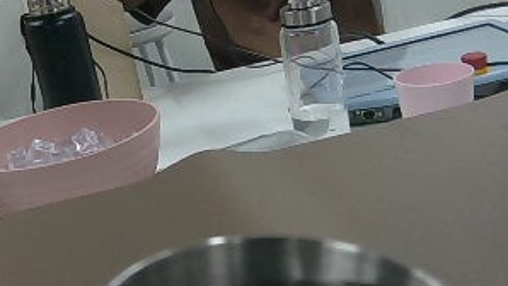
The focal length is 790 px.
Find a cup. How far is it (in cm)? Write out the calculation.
Pixel: (432, 85)
Opposite edges: (397, 94), (472, 79)
Apparent size = sqrt((472 - 397)^2 + (94 - 79)^2) = 76 px
Real size: about 7.0 cm
Depth = focal length * real size / apparent size = 790 * 7.0 / 76 = 72.8 cm
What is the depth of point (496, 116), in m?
0.57
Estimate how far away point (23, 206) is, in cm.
69.7
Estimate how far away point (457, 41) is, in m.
1.05
